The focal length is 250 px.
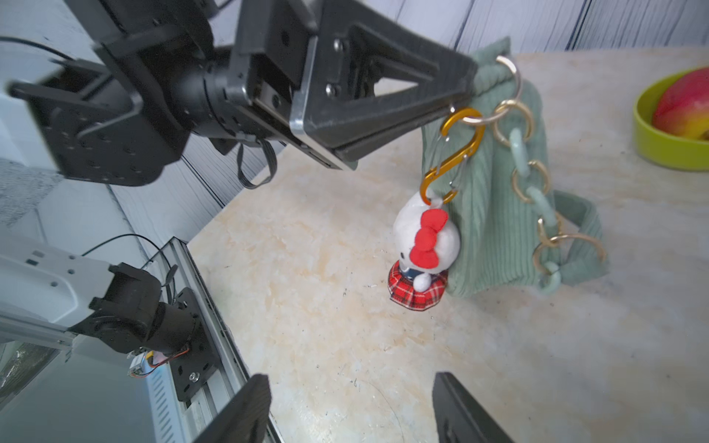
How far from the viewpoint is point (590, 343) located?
0.699ft

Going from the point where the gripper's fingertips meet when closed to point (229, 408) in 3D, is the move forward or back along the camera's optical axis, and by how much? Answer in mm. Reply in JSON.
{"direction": "back", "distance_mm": 23}

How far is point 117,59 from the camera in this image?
5.54 inches

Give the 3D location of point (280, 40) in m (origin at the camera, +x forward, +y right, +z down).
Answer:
(0.110, -0.031, -0.081)

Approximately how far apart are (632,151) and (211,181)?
29.19 inches

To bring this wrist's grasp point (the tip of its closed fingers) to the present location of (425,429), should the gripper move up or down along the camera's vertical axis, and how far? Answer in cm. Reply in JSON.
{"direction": "down", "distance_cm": 11.4}

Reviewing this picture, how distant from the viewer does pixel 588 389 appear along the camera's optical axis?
0.653 feet

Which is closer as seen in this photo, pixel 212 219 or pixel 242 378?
pixel 242 378

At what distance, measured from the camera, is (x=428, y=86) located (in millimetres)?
115

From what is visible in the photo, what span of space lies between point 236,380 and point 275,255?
18.0cm

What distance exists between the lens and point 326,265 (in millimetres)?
374

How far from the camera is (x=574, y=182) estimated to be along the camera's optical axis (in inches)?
11.46

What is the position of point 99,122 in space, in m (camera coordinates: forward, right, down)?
(0.154, -0.156, -0.066)

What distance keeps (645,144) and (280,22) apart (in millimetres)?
370

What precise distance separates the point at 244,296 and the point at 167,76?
0.321 m

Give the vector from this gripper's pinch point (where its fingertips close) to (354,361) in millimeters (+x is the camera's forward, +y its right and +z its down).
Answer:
(189, 3, 83)

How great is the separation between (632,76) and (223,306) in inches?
26.65

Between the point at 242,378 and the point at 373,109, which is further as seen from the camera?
the point at 242,378

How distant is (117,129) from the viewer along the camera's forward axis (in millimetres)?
154

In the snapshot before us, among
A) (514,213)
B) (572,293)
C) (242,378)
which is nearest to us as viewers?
(514,213)

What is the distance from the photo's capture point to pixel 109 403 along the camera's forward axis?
1.306 ft

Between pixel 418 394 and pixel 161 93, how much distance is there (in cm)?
30.7

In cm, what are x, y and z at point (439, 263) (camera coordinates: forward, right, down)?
(16.1, 5.8, 1.7)

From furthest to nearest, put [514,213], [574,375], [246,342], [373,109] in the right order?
[246,342] > [574,375] > [514,213] > [373,109]

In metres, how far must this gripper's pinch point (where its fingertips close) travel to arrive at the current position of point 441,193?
0.113

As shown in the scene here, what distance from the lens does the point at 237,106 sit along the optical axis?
0.378 feet

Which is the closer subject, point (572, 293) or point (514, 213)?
point (514, 213)
